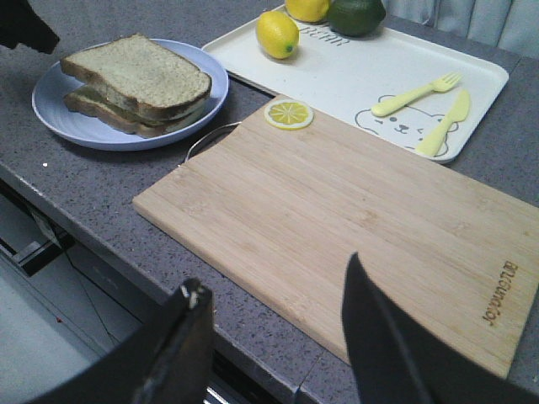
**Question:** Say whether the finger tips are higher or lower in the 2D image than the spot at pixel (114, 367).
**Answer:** higher

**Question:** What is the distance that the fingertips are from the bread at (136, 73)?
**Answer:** approx 16.1 in

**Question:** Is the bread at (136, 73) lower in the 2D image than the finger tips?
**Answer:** no

